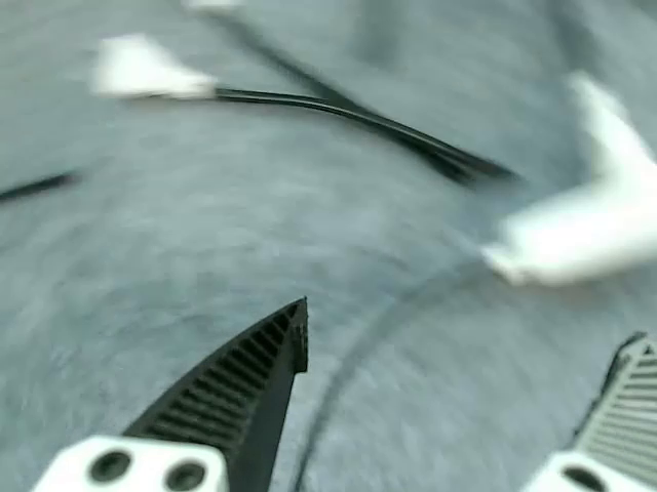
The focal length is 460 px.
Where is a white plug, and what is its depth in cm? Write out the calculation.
Location: (591, 231)
Edges: (553, 284), (633, 128)
Apparent size = √((633 − 553)² + (284 − 128)²) = 175 px
Physical size ≈ 6.2 cm
Depth = focal length × physical size ÷ apparent size = 460 × 6.2 ÷ 175 = 16.3 cm
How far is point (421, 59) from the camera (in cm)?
17.8
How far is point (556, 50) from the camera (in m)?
0.17
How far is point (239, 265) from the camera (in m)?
0.19
